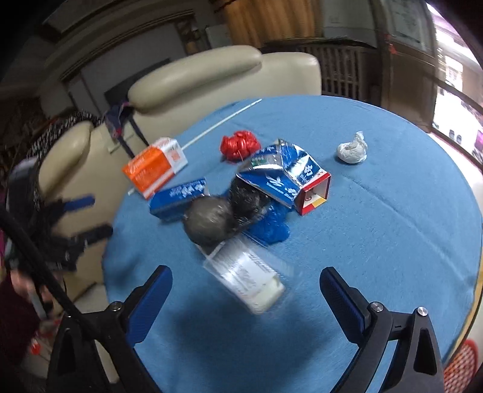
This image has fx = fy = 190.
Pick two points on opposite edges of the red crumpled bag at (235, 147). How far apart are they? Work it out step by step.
True size ≈ 7.8 cm
Edges: (221, 153), (257, 139)
Apparent size = √((257 - 221)² + (153 - 139)²) = 39 px
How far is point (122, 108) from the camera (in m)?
0.449
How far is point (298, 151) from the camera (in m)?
0.218
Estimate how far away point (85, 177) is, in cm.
49.7
